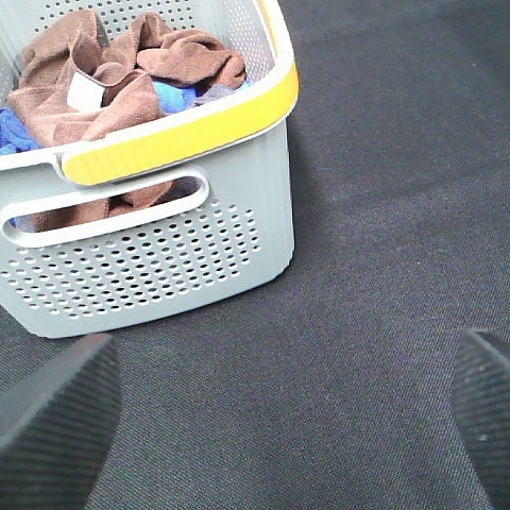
For alignment with the grey perforated basket at (160, 267), the direction of travel is left.
Moving straight along its axis, the tool tip reaches the level of the grey perforated basket at (160, 267) after 0.241 m.
